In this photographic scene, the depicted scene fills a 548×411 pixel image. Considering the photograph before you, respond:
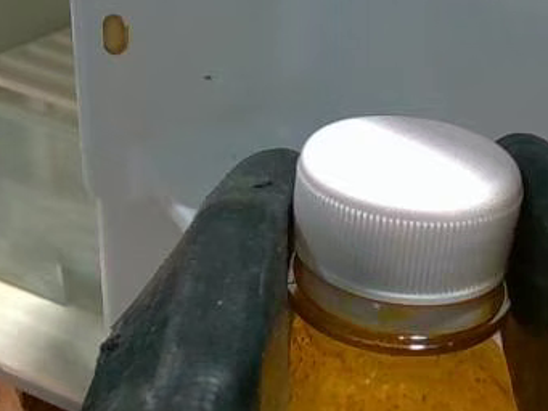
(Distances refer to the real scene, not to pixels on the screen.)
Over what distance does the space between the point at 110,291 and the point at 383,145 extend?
239 millimetres

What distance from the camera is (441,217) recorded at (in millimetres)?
69

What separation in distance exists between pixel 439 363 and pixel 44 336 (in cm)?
67.3

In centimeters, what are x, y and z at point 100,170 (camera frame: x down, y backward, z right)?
(-1.5, -26.6, -6.8)

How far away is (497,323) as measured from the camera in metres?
0.081

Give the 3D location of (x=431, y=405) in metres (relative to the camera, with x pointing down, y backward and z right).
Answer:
(0.025, -0.083, 0.020)

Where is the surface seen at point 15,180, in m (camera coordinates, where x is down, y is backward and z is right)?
(-0.027, -0.669, -0.250)

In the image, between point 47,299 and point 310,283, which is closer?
point 310,283

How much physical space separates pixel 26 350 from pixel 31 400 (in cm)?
8.8

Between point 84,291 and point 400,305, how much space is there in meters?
0.676

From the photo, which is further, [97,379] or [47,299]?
[47,299]

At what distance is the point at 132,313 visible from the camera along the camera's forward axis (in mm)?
67

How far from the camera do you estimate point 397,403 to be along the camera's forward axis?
0.272ft

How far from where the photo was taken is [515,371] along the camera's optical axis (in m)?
0.080

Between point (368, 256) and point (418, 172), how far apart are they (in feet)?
0.040

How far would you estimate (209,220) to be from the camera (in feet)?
0.245

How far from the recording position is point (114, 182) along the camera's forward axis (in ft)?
0.872

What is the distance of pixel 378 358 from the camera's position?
81 mm

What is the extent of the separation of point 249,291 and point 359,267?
16mm

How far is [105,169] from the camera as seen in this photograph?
26.5 cm
